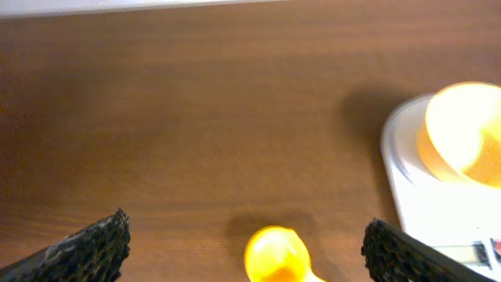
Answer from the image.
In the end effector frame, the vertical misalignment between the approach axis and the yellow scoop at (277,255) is 164mm down.
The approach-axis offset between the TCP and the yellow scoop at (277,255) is 125mm.
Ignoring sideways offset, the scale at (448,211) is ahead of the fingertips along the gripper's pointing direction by 145mm.
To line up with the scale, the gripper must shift right.
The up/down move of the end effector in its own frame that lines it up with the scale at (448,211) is 119mm down.
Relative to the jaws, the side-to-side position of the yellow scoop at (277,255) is 30mm right.
